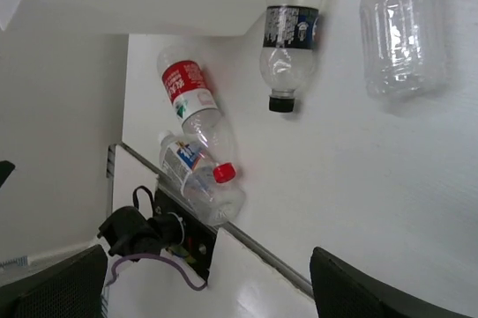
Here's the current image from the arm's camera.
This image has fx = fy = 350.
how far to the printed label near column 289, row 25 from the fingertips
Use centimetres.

31 cm

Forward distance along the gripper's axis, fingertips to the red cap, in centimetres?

28 cm

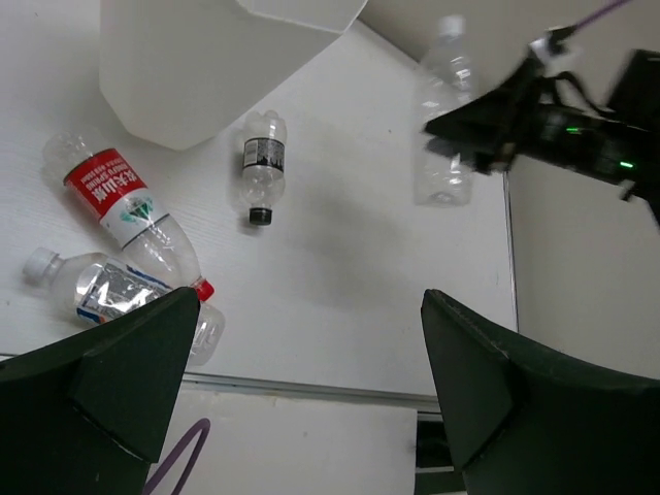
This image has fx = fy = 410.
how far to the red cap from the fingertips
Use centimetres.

34 cm

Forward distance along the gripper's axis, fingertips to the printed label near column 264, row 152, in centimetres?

36 cm

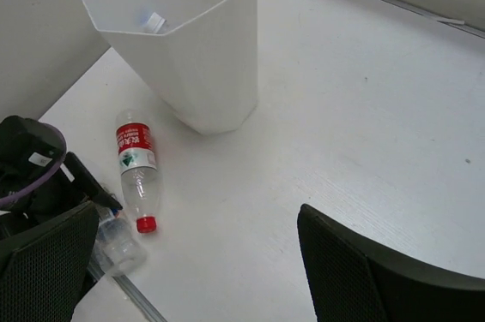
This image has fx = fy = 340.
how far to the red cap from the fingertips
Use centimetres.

41 cm

